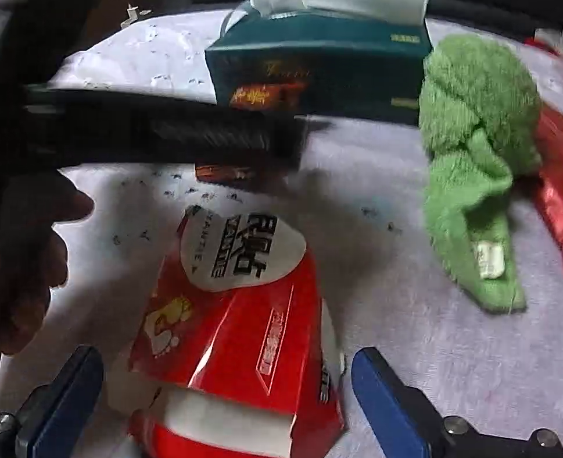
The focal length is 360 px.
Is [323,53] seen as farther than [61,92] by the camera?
Yes

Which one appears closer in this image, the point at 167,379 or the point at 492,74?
the point at 167,379

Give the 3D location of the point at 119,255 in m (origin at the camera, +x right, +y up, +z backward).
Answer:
(-0.081, -0.013, -0.166)

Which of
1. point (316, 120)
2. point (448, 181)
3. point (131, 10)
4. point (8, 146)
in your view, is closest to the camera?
point (8, 146)

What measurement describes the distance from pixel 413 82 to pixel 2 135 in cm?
19.5

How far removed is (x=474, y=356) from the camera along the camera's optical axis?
0.374 ft

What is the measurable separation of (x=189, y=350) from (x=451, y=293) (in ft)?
0.339

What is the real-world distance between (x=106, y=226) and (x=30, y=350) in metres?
0.080

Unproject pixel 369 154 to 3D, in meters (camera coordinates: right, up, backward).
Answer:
(0.050, 0.041, -0.193)

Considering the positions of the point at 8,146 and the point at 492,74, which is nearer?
the point at 8,146

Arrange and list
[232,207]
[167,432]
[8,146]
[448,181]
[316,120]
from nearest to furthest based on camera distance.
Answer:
[8,146] < [167,432] < [448,181] < [232,207] < [316,120]

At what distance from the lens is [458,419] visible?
0.074m

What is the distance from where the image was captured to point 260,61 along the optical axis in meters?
0.204

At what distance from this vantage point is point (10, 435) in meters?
0.054

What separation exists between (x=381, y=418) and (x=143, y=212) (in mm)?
154

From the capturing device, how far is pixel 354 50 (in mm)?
183

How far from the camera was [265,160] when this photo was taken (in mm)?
120

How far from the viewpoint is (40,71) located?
0.219 feet

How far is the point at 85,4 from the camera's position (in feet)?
0.228

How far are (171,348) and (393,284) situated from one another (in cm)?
8.9

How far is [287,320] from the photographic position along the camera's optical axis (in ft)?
0.343

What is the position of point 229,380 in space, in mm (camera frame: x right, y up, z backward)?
(-14, -43, -94)

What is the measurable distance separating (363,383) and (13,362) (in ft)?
0.516
